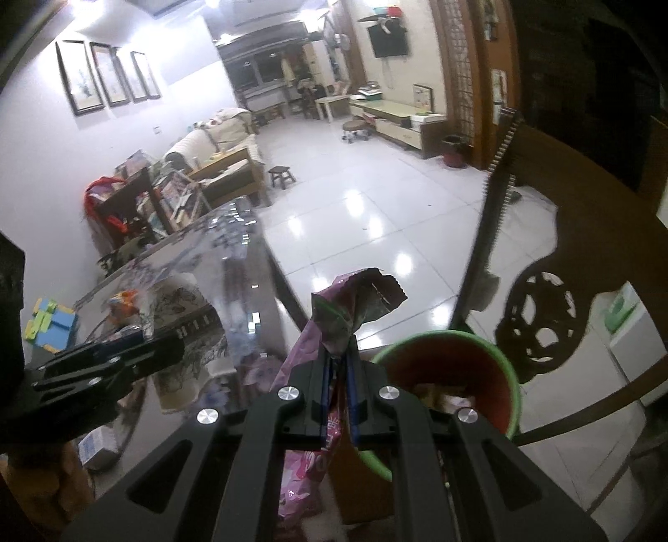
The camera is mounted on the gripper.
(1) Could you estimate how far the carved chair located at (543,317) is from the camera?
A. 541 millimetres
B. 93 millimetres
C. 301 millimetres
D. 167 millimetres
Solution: C
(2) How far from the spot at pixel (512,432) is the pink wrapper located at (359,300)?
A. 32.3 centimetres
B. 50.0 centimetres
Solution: A
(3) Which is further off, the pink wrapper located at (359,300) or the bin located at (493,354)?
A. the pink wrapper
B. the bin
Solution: B
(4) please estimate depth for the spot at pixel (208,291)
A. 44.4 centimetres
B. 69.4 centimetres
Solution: A
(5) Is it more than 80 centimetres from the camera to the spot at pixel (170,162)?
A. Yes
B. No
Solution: A
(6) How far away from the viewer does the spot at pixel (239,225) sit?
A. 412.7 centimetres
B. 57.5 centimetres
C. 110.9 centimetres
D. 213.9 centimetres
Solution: B
